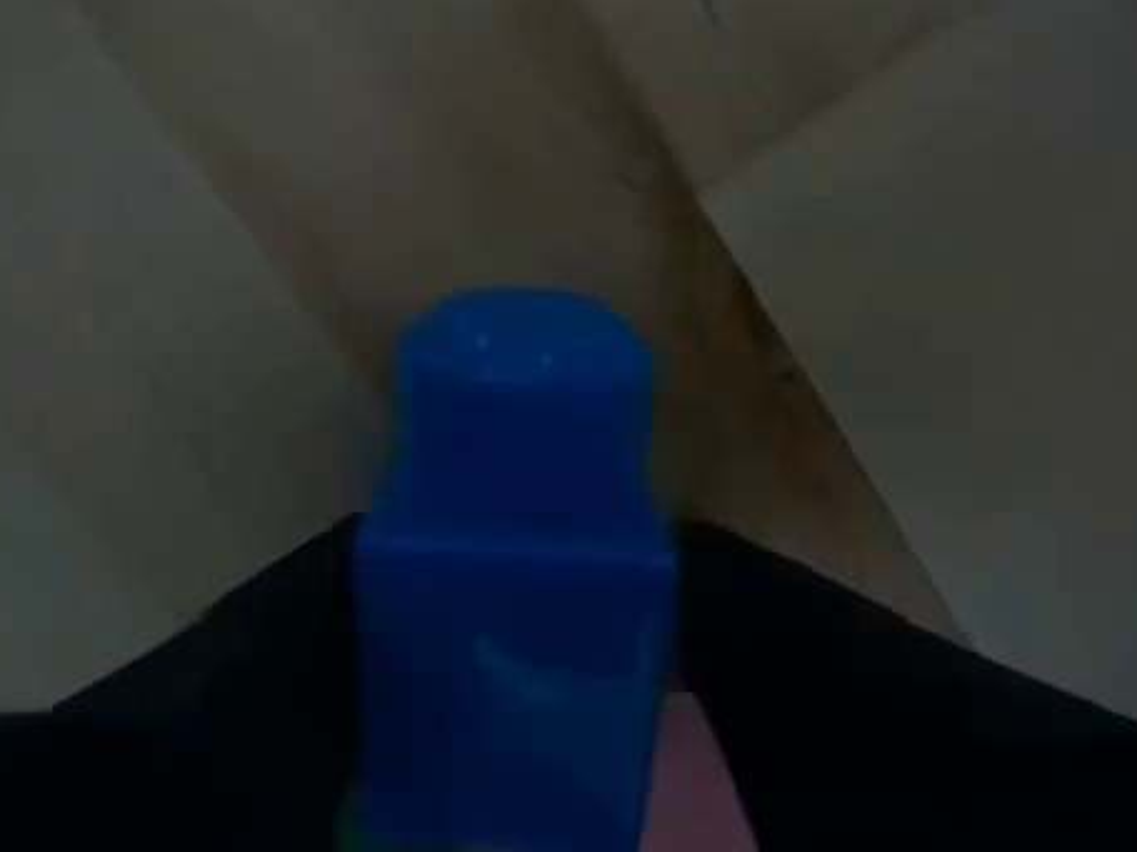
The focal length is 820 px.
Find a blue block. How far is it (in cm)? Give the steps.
Pixel: (516, 578)
Opposite edges: (356, 570), (673, 570)
Apparent size = 673 − 356 = 317 px
True size ≈ 3.4 cm
Depth = focal length × true size / apparent size = 820 × 3.4 / 317 = 8.8 cm
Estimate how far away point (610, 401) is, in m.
0.089
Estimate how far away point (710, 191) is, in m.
0.097
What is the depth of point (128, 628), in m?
0.125
